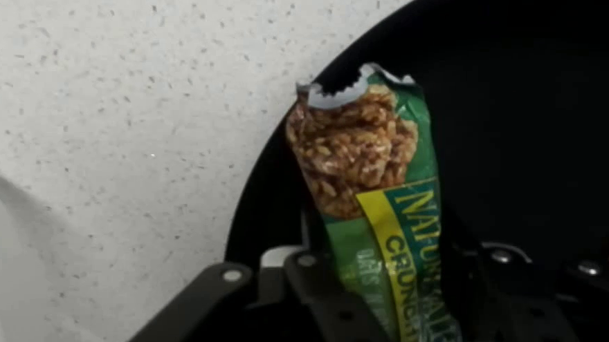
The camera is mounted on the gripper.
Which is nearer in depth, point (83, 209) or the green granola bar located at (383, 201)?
That's the green granola bar located at (383, 201).

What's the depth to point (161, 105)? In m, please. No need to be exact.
The camera is 0.24 m from point (161, 105).

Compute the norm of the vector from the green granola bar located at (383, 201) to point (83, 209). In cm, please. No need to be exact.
I get 17 cm.

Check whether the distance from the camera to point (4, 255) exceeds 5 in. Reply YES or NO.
YES

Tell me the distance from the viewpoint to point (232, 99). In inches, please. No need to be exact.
Its depth is about 10 in.

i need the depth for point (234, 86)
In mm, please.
It's roughly 244 mm from the lens.

